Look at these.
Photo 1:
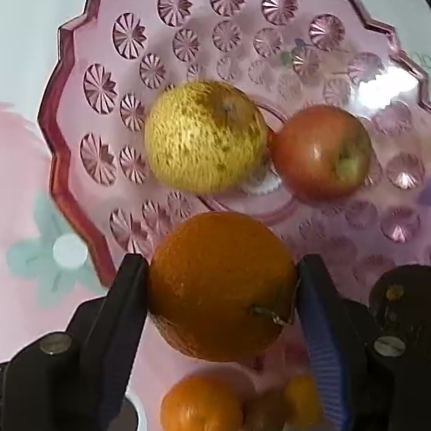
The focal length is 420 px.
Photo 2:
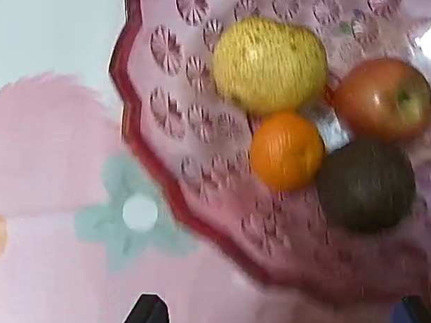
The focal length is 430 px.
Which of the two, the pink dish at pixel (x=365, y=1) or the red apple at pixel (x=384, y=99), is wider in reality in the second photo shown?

pink dish

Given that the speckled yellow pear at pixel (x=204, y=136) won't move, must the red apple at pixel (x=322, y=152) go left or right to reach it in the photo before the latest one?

left

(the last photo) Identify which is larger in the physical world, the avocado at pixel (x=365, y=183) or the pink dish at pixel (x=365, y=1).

pink dish

